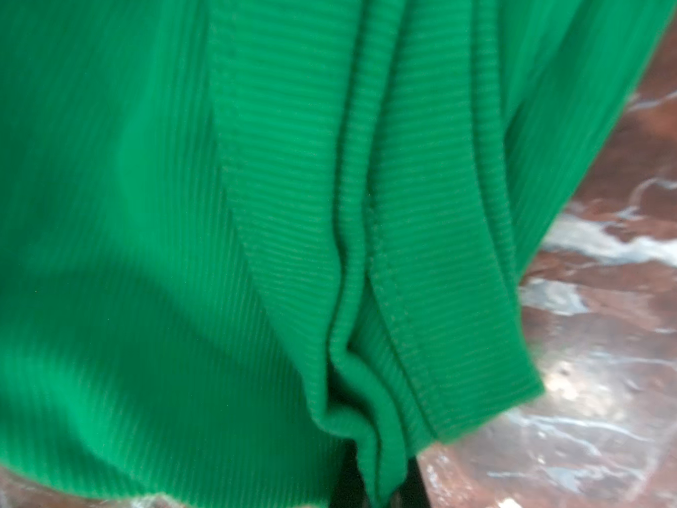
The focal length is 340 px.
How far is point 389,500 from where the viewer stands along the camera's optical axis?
71 millimetres

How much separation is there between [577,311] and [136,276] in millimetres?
100

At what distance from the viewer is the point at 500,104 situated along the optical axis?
0.06m

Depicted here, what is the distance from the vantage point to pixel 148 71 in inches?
2.60

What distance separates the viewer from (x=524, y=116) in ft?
0.21

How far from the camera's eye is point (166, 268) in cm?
7.6

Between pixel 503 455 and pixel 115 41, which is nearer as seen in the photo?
pixel 115 41

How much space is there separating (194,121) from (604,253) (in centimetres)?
9.0

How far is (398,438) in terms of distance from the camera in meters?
0.07

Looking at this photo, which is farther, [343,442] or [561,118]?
[343,442]

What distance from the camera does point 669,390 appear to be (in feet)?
0.24

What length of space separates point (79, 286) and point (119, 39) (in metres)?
0.04

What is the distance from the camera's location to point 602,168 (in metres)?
0.07

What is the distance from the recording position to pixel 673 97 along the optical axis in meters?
0.06

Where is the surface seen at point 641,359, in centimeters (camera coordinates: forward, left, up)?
(7.4, -7.4, -2.4)

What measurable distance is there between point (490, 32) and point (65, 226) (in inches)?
3.39

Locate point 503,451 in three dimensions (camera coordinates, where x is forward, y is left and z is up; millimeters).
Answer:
(93, -48, -54)

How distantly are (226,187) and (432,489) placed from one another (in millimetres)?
103

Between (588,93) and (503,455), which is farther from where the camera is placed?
(503,455)

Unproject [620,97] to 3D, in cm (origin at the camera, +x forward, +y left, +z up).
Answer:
(5.8, -5.3, 2.8)

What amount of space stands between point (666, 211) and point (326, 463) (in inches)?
3.62
